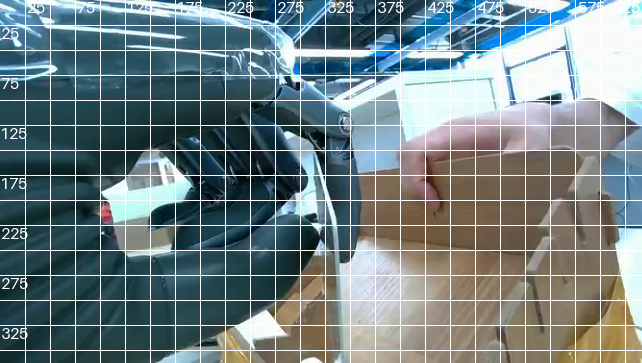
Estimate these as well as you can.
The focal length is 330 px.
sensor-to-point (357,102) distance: 478 millimeters
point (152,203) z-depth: 1396 millimeters
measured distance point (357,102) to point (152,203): 1234 millimeters
